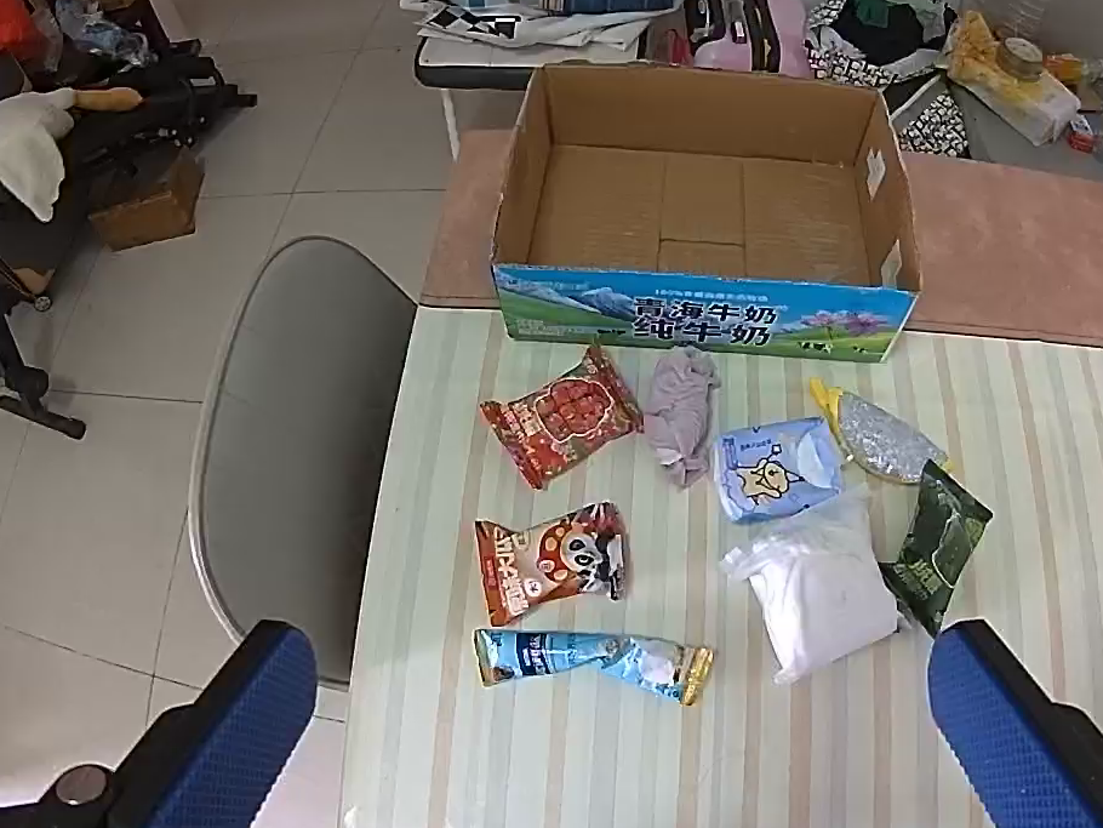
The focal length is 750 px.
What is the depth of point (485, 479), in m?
0.595
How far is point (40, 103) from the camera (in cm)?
116.5
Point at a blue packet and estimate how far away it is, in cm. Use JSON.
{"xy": [773, 470], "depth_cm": 56.5}
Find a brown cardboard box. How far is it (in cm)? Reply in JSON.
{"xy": [154, 203], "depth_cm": 158.1}
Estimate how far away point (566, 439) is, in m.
0.583
